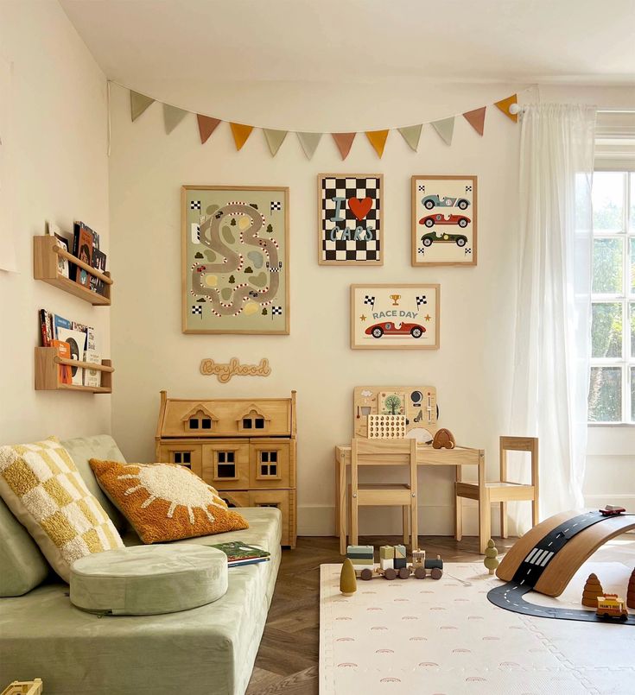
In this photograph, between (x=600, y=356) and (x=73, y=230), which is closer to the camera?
(x=73, y=230)

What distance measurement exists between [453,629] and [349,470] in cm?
180

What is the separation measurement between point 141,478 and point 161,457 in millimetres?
1024

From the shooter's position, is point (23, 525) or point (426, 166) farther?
point (426, 166)

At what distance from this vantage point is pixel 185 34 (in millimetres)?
3754

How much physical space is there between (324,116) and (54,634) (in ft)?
11.2

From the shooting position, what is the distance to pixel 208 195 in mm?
4305

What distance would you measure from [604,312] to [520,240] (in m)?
0.78

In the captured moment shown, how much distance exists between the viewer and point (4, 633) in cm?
175

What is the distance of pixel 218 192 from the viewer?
14.1ft

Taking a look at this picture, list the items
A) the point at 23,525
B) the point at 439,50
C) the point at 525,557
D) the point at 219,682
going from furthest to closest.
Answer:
the point at 439,50
the point at 525,557
the point at 23,525
the point at 219,682

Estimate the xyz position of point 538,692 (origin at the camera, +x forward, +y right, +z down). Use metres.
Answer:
(2.00, 0.62, 0.96)

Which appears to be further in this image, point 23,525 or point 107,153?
point 107,153

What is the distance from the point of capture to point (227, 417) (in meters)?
4.04

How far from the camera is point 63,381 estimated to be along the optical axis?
3133mm

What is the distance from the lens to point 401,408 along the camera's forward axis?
4.29 m

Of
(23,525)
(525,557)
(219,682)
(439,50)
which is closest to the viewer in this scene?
(219,682)

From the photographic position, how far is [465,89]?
14.3 ft

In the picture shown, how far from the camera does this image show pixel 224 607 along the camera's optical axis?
6.37ft

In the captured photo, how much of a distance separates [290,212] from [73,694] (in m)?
3.12

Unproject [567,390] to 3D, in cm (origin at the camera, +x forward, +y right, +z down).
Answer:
(416, 145, 25)

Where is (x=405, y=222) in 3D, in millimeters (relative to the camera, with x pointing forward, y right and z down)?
(4367, 537, -763)

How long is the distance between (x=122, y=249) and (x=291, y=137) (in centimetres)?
122
